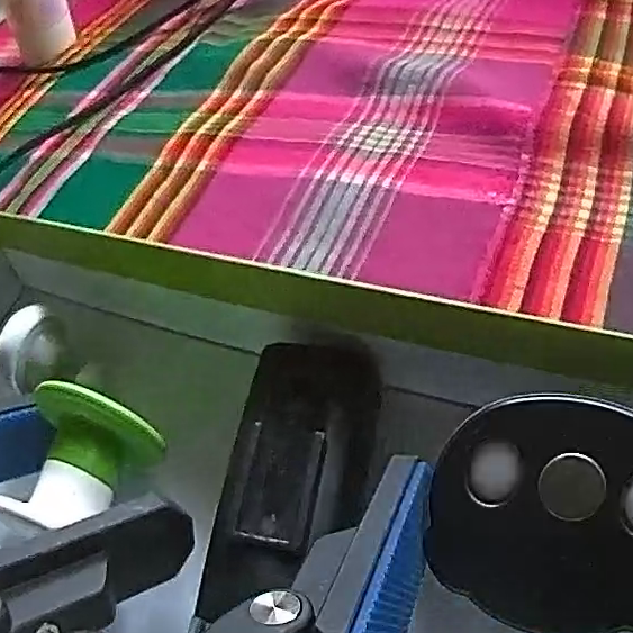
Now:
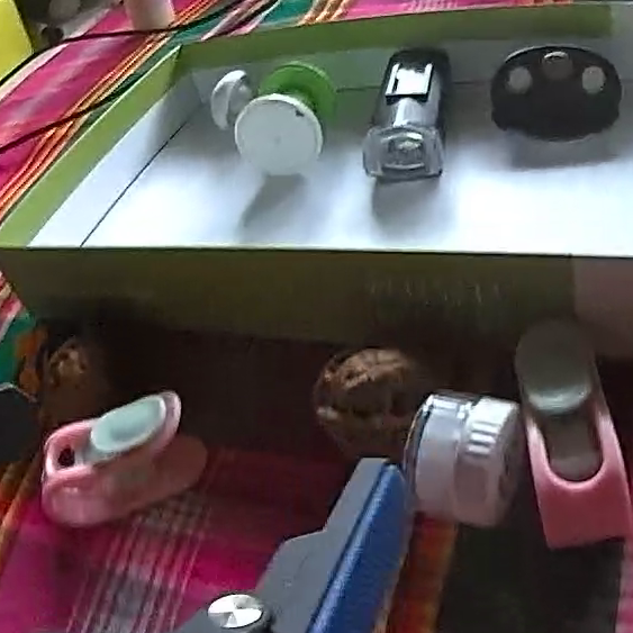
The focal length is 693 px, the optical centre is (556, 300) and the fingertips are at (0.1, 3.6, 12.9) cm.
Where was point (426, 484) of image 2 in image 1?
out of view
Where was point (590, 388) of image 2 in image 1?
out of view
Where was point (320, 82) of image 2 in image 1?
[125, 423]
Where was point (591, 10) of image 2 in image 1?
out of view
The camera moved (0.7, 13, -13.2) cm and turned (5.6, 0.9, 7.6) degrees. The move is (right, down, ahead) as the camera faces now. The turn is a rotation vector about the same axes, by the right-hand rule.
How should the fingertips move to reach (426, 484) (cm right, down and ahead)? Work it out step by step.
In image 1: out of view, so can't triangulate
Estimated depth: about 13.5 cm
Right of the camera = (x - centre x) * depth / focal length = (426 - 556) * 13.5 / 693 = -2.5 cm
Down from the camera = (y - centre y) * depth / focal length = (484 - 300) * 13.5 / 693 = 3.6 cm
Offset = (right, down, depth) - fingertips = (-2.5, 3.6, 13.5) - (0.1, 3.6, 12.9) = (-2.6, 0.0, 0.6) cm
Is that point where the fingertips would close? maybe
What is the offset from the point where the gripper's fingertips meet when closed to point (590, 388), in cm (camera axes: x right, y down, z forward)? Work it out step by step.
In image 1: out of view, so can't triangulate
Estimated depth: about 14.4 cm
Right of the camera = (x - centre x) * depth / focal length = (590 - 556) * 14.4 / 693 = 0.7 cm
Down from the camera = (y - centre y) * depth / focal length = (388 - 300) * 14.4 / 693 = 1.8 cm
Offset = (right, down, depth) - fingertips = (0.7, 1.8, 14.4) - (0.1, 3.6, 12.9) = (0.6, -1.8, 1.5) cm
Is that point where the fingertips would close? no
